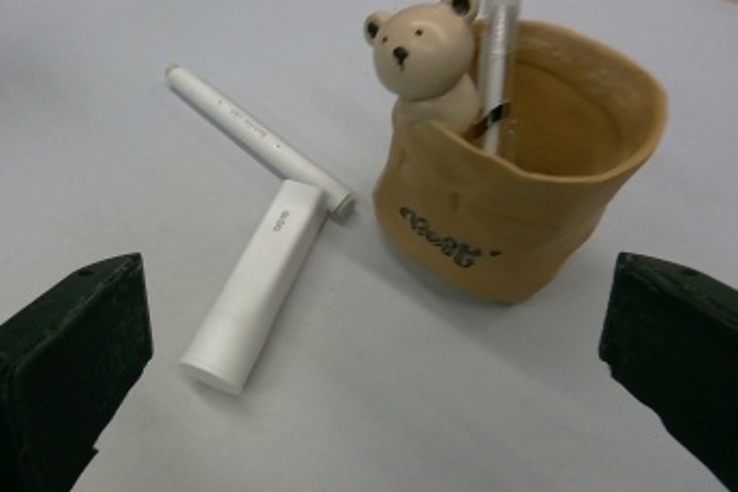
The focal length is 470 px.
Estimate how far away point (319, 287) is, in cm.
19.5
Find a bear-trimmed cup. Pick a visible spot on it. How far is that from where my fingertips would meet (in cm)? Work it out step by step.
Where the fingertips would meet: at (367, 262), depth ≈ 11.2 cm
Bear-trimmed cup: at (490, 217), depth ≈ 14.2 cm
Ahead = object depth - fingertip depth = 14.2 - 11.2 = 3.0 cm
Right of the fingertips ≈ 4.0 cm
Down from the fingertips ≈ -1.2 cm
Total distance = √(ahead² + right² + down²) = √(3.0² + 4.0² + (-1.2)²) = 5.1 cm
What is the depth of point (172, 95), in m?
0.271
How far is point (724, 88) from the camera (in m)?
0.242
